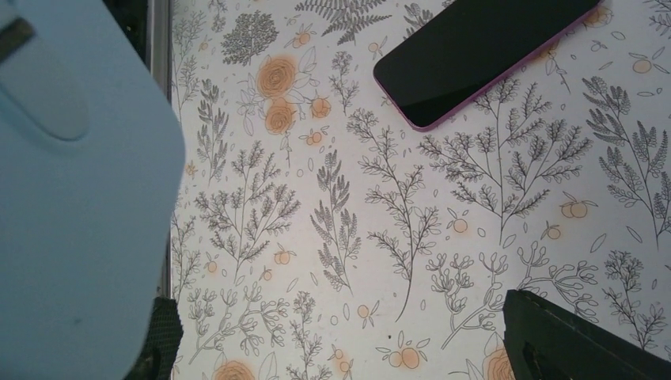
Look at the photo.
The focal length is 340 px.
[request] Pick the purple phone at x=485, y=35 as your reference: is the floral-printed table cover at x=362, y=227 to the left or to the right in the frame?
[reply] left
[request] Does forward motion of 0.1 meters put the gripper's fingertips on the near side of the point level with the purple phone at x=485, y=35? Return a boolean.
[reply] True
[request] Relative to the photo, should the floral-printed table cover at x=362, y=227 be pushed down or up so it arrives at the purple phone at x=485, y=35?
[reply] up
